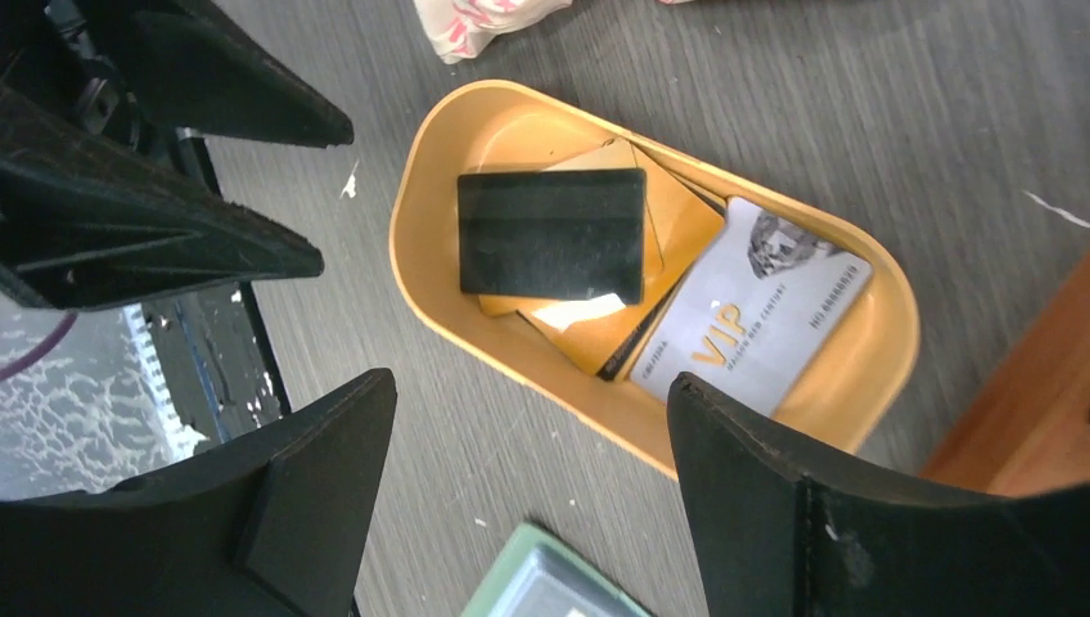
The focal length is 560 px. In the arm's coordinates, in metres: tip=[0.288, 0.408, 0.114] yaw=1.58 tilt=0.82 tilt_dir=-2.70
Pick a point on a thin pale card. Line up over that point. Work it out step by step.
Thin pale card: pixel (774, 283)
Going straight down, the gripper lands at: (618, 330)
Offset right in the picture ~ 0.058 m
Offset up in the picture ~ 0.022 m
Picture right, in the arm's axes = (cos(yaw), sin(yaw)) = (cos(1.58), sin(1.58)) = (-0.009, 1.000)
Picture up, in the arm's axes = (-sin(yaw), cos(yaw)) = (-1.000, -0.009)
Move = offset right * picture right + offset up * picture up = 0.058 * (-0.009, 1.000) + 0.022 * (-1.000, -0.009) = (-0.023, 0.058) m
Target = tip + move = (0.288, 0.408) + (-0.023, 0.058) = (0.265, 0.466) m
Length of the move = sqrt((-0.023)**2 + 0.058**2) = 0.062 m
Already lined up (within 0.02 m)? 0.062 >= 0.02, so no
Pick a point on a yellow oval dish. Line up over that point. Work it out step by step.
Yellow oval dish: pixel (498, 127)
Going straight down, the gripper lands at: (618, 330)
Offset right in the picture ~ -0.053 m
Offset up in the picture ~ 0.084 m
Picture right, in the arm's axes = (cos(yaw), sin(yaw)) = (cos(1.58), sin(1.58)) = (-0.009, 1.000)
Picture up, in the arm's axes = (-sin(yaw), cos(yaw)) = (-1.000, -0.009)
Move = offset right * picture right + offset up * picture up = -0.053 * (-0.009, 1.000) + 0.084 * (-1.000, -0.009) = (-0.084, -0.054) m
Target = tip + move = (0.288, 0.408) + (-0.084, -0.054) = (0.204, 0.354) m
Length of the move = sqrt((-0.084)**2 + (-0.054)**2) = 0.100 m
Already lined up (within 0.02 m)? 0.100 >= 0.02, so no
